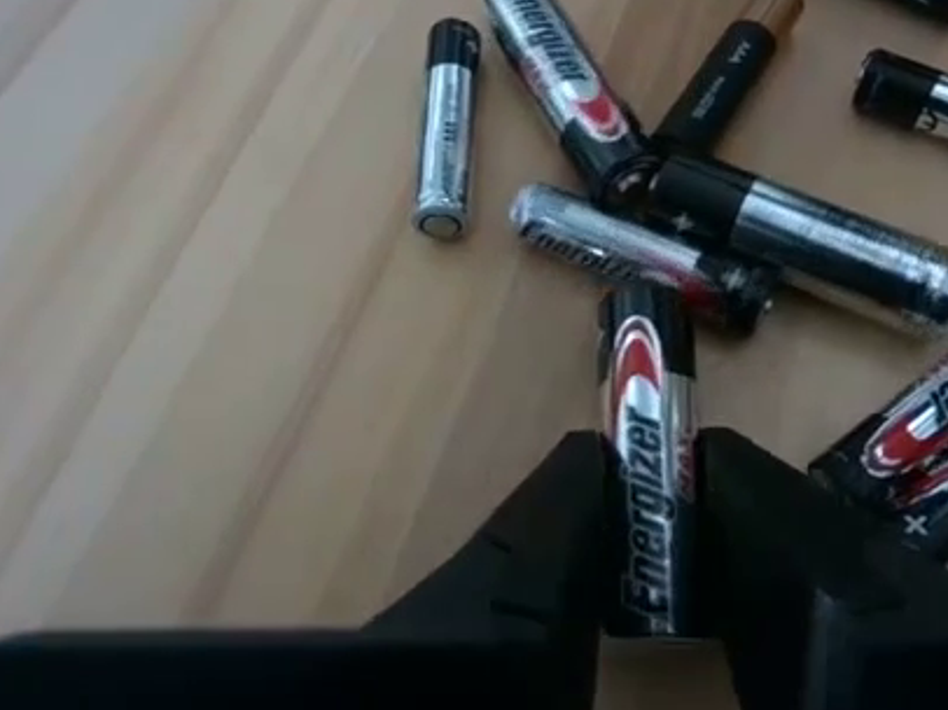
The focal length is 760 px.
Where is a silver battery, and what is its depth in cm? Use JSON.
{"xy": [916, 96], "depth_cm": 12.7}
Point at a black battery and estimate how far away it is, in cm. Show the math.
Position in the image: (645, 351)
Edges: (647, 283), (654, 638)
Apparent span = √((654 − 647)² + (638 − 283)²) = 355 px
Physical span ≈ 4.5 cm
Depth = focal length × physical span / apparent span = 760 × 4.5 / 355 = 9.6 cm
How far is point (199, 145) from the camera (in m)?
0.142
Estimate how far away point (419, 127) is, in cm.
14.0
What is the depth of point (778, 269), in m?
0.116
